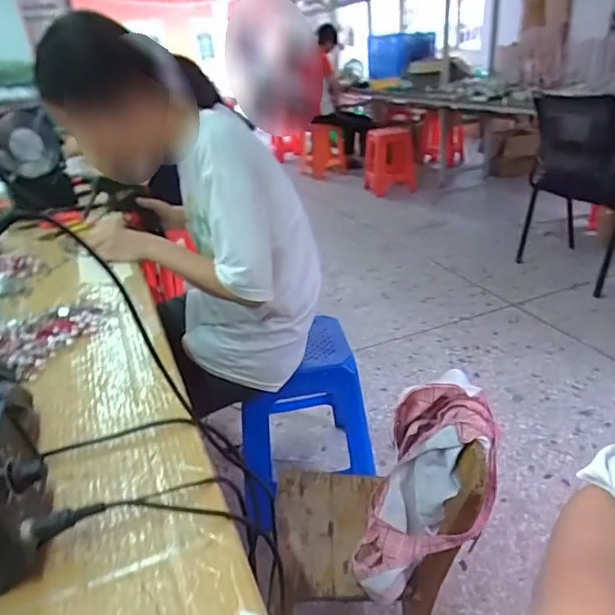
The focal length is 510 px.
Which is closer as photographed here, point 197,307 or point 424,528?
point 424,528

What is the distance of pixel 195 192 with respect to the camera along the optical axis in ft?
3.065

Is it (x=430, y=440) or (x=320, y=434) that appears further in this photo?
(x=320, y=434)

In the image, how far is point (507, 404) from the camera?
165.5cm

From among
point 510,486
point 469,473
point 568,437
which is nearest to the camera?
point 469,473

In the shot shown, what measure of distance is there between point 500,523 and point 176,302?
3.166 ft

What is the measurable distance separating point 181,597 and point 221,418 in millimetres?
1313

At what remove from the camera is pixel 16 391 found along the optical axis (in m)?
0.523

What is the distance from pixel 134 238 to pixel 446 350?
135.4cm

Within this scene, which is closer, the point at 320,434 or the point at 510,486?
the point at 510,486

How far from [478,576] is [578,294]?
1610mm

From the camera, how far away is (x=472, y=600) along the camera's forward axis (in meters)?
1.075

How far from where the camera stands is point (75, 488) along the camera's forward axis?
1.472 feet

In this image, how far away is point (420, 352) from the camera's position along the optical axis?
77.26 inches

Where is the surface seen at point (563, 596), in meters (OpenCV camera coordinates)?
(0.125, 0.141, 0.239)

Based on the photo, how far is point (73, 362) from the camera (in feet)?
2.109

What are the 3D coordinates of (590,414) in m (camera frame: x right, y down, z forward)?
(0.892, 0.337, 1.568)

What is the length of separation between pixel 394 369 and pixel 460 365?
247 millimetres

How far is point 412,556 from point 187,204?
747 mm

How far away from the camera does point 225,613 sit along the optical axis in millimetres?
334

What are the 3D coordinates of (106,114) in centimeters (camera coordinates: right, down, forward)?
(-37.6, -36.1, 99.0)

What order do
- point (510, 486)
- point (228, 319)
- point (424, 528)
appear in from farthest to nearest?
point (510, 486), point (228, 319), point (424, 528)

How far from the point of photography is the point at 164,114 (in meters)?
0.942
